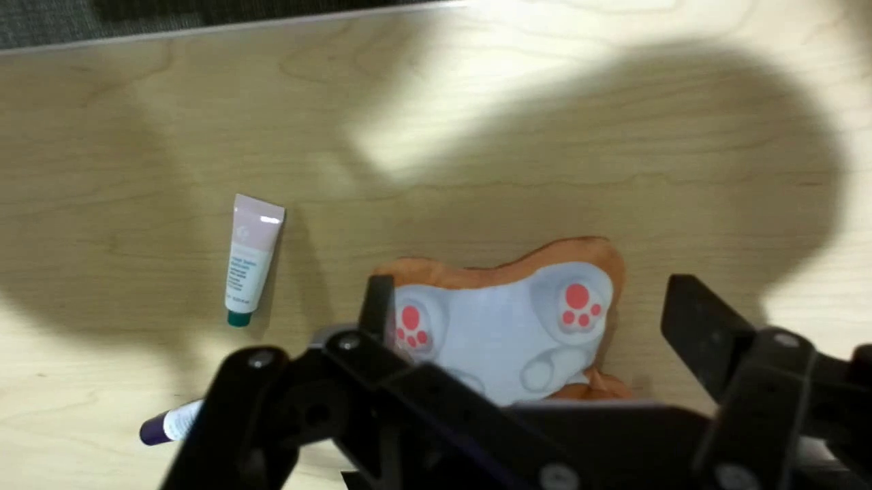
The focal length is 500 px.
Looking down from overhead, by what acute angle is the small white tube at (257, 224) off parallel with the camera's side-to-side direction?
~81 degrees
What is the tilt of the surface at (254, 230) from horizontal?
~17 degrees
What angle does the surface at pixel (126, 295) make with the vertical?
~90 degrees
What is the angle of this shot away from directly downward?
~25 degrees
